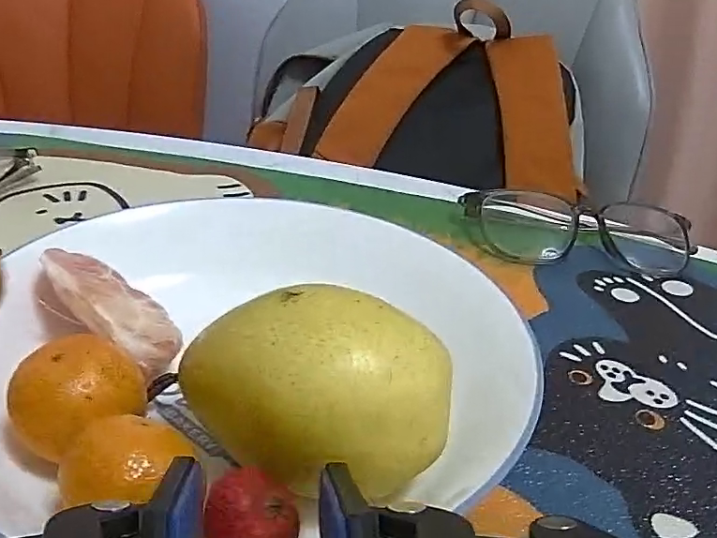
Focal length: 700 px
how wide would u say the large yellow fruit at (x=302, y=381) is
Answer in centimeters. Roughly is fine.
7
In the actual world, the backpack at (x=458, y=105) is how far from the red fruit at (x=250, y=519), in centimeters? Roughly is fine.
58
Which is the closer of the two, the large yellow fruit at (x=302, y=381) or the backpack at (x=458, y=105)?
large yellow fruit
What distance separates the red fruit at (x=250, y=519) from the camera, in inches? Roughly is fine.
7
